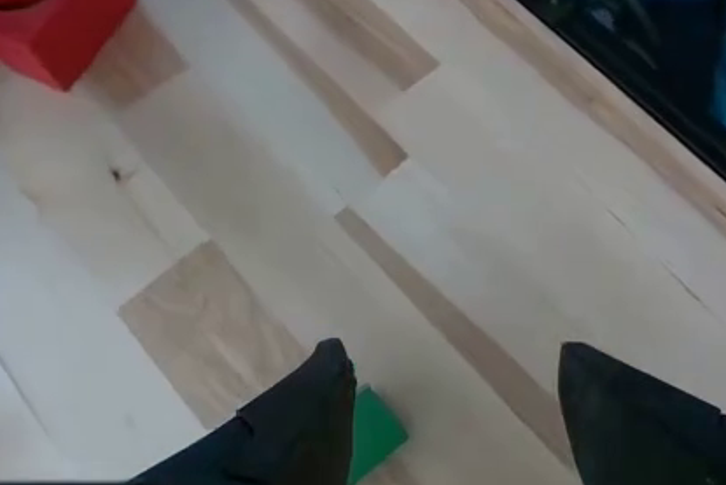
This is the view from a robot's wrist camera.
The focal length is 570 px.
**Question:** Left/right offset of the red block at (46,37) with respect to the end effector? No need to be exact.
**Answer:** Left by 16 centimeters.

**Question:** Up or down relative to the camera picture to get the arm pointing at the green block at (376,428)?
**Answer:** Down.

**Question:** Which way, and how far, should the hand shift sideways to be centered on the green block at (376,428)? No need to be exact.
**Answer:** Left by 2 centimeters.

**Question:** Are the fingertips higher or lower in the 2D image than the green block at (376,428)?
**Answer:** Higher.

